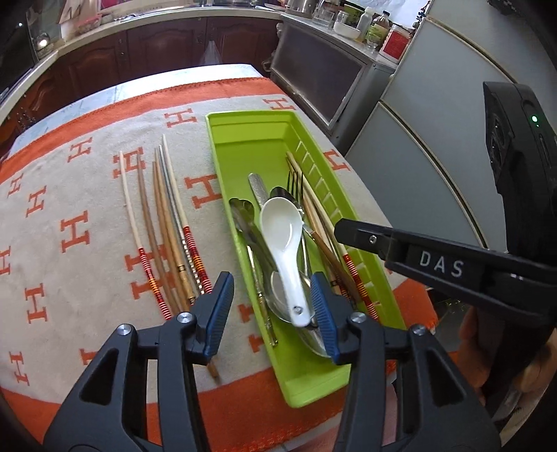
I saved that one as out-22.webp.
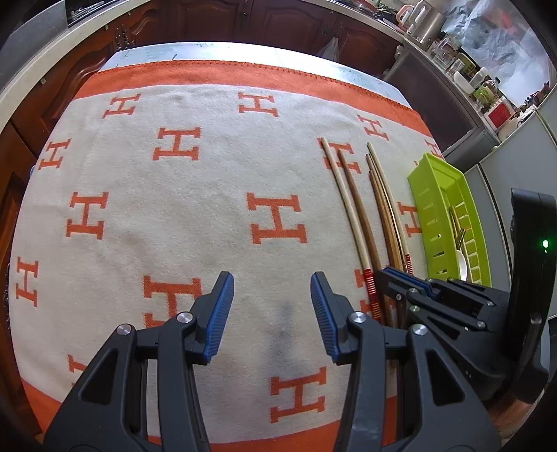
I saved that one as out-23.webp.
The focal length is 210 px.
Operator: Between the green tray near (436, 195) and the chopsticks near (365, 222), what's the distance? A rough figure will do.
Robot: 0.10 metres
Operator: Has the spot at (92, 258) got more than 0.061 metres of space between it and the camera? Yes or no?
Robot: yes
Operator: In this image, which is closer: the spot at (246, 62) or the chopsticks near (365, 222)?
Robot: the chopsticks near (365, 222)
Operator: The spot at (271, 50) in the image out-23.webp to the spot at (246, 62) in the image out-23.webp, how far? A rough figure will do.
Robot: 0.10 metres
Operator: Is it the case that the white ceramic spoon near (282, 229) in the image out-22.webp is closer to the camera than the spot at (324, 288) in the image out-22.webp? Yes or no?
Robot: no
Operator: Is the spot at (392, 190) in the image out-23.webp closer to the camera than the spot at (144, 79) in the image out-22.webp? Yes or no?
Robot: yes
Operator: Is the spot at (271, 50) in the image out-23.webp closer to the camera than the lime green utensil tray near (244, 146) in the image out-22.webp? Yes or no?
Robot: no
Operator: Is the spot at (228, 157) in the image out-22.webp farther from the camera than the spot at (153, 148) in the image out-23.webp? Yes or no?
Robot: yes
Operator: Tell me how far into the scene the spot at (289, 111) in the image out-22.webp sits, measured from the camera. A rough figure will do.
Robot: 0.26 metres
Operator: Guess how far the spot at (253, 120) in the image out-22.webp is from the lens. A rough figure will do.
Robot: 0.25 metres
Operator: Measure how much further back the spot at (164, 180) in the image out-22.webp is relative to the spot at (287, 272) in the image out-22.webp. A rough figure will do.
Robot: 0.04 metres
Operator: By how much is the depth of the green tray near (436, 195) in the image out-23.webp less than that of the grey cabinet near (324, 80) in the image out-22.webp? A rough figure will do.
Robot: 0.47 metres
